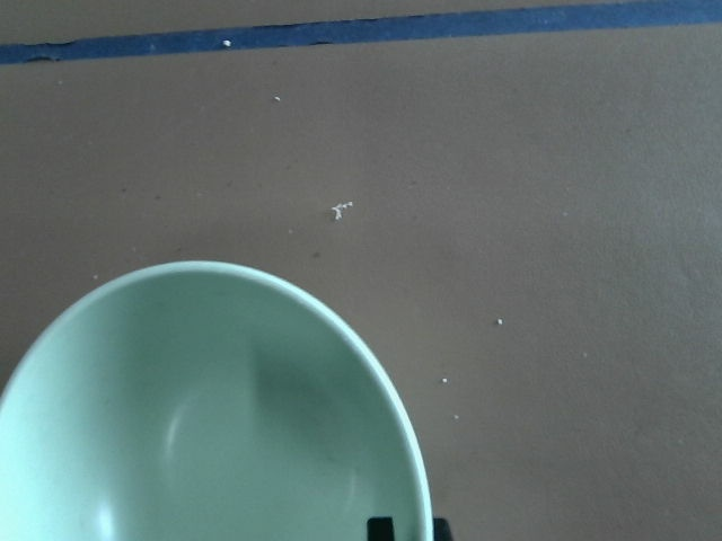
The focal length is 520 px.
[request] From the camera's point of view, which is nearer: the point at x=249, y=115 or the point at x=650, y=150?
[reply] the point at x=650, y=150
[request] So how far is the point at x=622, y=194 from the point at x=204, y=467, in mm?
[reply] approximately 179 mm
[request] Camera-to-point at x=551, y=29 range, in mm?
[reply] approximately 196 mm
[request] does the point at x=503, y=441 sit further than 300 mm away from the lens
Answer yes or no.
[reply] no
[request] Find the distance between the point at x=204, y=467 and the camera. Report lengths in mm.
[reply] approximately 189 mm
